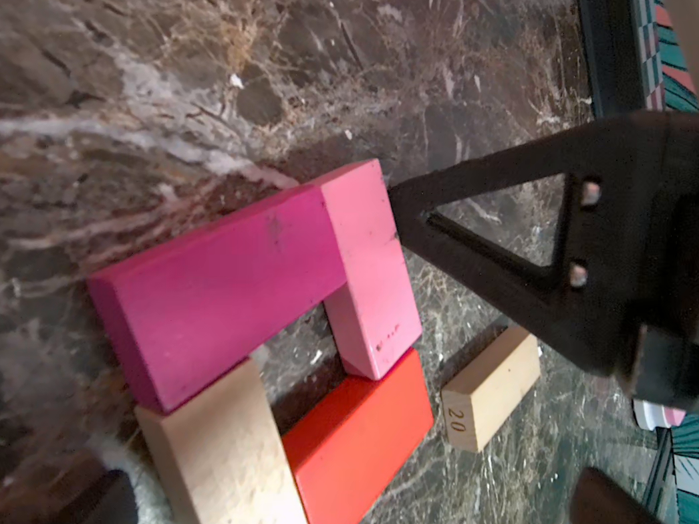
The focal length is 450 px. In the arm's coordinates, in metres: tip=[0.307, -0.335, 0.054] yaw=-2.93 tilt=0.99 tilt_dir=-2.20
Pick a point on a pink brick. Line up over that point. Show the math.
Pink brick: at (196, 301)
Going straight down, the gripper lands at: (275, 464)
Gap right in the picture: about -0.024 m
Gap up in the picture: about 0.038 m
Picture right, in the arm's axes = (cos(yaw), sin(yaw)) = (cos(-2.93), sin(-2.93)) = (-0.978, -0.210)
Picture up, in the arm's axes = (-sin(yaw), cos(yaw)) = (0.210, -0.978)
Move = gap right * picture right + gap up * picture up = -0.024 * (-0.978, -0.210) + 0.038 * (0.210, -0.978) = (0.031, -0.032) m
New position = tip + move = (0.307, -0.335) + (0.031, -0.032) = (0.338, -0.367) m
Distance to move = sqrt(0.031^2 + (-0.032)^2) = 0.045 m
Lined up before moving (within 0.02 m)? 0.045 >= 0.02, so no
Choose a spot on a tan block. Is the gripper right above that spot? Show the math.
Tan block: at (214, 442)
Going straight down, the gripper lands at: (275, 464)
Gap right in the picture: about -0.018 m
Gap up in the picture: about 0.009 m
Picture right, in the arm's axes = (cos(yaw), sin(yaw)) = (cos(-2.93), sin(-2.93)) = (-0.978, -0.210)
Picture up, in the arm's axes = (-sin(yaw), cos(yaw)) = (0.210, -0.978)
Move = gap right * picture right + gap up * picture up = -0.018 * (-0.978, -0.210) + 0.009 * (0.210, -0.978) = (0.019, -0.005) m
New position = tip + move = (0.307, -0.335) + (0.019, -0.005) = (0.326, -0.340) m
Distance to move = sqrt(0.019^2 + (-0.005)^2) = 0.01965 m
Lined up (within 0.02 m)? 0.01965 < 0.02, so yes
